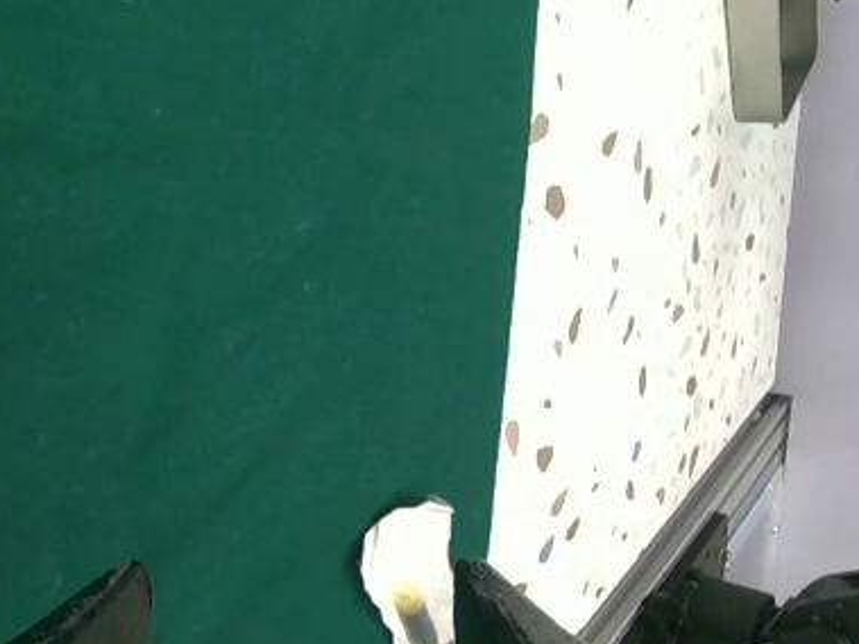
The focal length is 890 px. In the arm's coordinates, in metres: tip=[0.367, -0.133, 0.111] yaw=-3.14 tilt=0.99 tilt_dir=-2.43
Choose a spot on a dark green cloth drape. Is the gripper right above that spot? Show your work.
Dark green cloth drape: pixel (69, 214)
Spot straight below the gripper: (2, 455)
Gap right in the image ~ 0.022 m
Gap up in the image ~ 0.055 m
Image right, in the arm's axes = (cos(yaw), sin(yaw)) = (cos(-3.14), sin(-3.14)) = (-1.000, -0.002)
Image up, in the arm's axes = (-sin(yaw), cos(yaw)) = (0.002, -1.000)
Move = gap right * image right + gap up * image up = 0.022 * (-1.000, -0.002) + 0.055 * (0.002, -1.000) = (-0.022, -0.055) m
New position = tip + move = (0.367, -0.133) + (-0.022, -0.055) = (0.345, -0.188) m
Distance to move = sqrt((-0.022)**2 + (-0.055)**2) = 0.059 m
Lined up (within 0.02 m)? 0.059 >= 0.02, so no
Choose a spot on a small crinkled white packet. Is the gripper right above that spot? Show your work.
Small crinkled white packet: pixel (406, 565)
Spot straight below the gripper: (2, 455)
Gap right in the image ~ 0.162 m
Gap up in the image ~ -0.082 m
Image right, in the arm's axes = (cos(yaw), sin(yaw)) = (cos(-3.14), sin(-3.14)) = (-1.000, -0.002)
Image up, in the arm's axes = (-sin(yaw), cos(yaw)) = (0.002, -1.000)
Move = gap right * image right + gap up * image up = 0.162 * (-1.000, -0.002) + (-0.082) * (0.002, -1.000) = (-0.162, 0.082) m
New position = tip + move = (0.367, -0.133) + (-0.162, 0.082) = (0.205, -0.051) m
Distance to move = sqrt((-0.162)**2 + 0.082**2) = 0.182 m
Lined up (within 0.02 m)? 0.182 >= 0.02, so no
